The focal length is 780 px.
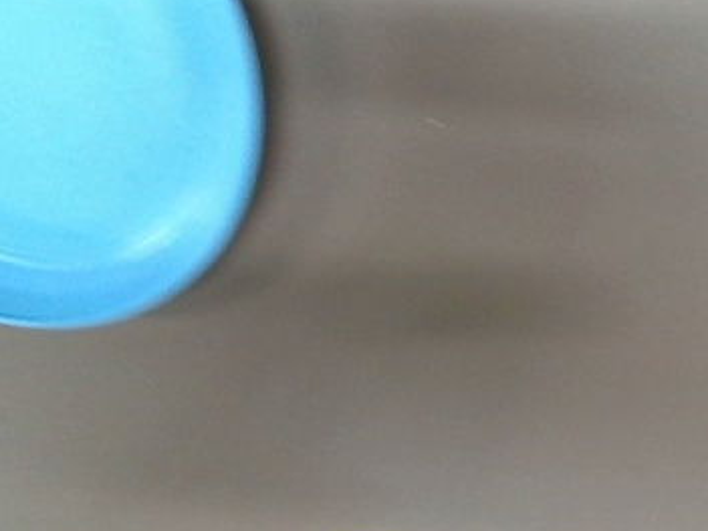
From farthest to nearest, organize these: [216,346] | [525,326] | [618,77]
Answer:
[216,346]
[525,326]
[618,77]

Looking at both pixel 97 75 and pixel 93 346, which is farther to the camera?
pixel 93 346

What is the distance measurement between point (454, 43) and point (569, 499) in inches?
8.66

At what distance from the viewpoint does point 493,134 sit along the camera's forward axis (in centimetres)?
30.1

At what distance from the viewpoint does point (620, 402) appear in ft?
1.12

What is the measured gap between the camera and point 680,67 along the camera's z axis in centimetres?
28.1

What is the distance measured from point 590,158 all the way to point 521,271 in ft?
0.18

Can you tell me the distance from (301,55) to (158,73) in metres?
0.05

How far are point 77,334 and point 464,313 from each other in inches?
6.88

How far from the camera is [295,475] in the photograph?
1.250 ft

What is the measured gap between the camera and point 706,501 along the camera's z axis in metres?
0.36

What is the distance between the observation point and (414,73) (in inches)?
11.64

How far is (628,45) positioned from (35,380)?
299mm

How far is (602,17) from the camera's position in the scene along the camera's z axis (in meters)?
0.28

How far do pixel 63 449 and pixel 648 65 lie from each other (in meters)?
0.32

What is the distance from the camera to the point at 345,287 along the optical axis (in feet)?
1.10

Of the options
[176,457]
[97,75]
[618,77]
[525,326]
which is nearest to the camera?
[618,77]

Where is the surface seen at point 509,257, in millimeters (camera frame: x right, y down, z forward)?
(65, -3, 320)

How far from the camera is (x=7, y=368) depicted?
377mm

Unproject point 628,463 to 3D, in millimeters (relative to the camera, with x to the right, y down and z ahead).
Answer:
(129, 93, 354)

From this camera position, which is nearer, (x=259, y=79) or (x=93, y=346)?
(x=259, y=79)

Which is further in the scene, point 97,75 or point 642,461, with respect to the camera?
point 642,461

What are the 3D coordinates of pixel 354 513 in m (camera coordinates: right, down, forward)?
(0.000, 0.124, 0.386)
